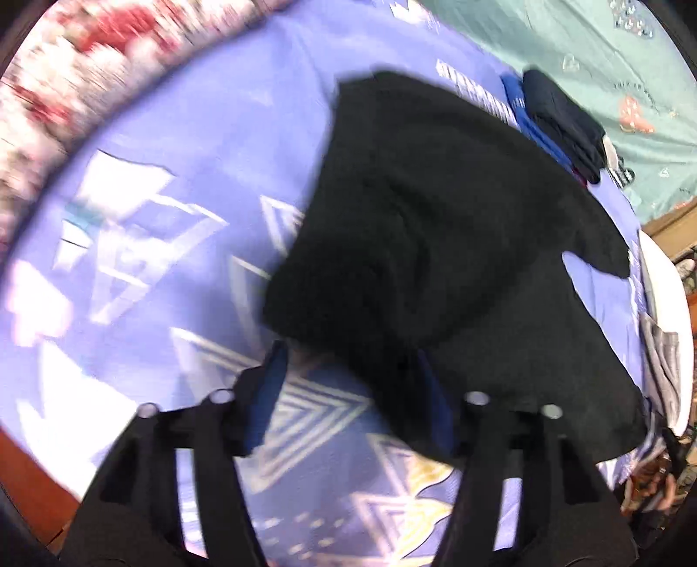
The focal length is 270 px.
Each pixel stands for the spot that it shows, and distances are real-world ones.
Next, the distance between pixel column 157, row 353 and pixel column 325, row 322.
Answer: I'd say 3.5 inches.
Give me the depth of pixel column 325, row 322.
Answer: About 5.3 inches from the camera.
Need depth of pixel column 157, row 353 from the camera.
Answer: 4.0 inches from the camera.
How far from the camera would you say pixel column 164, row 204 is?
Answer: Around 5.3 inches.
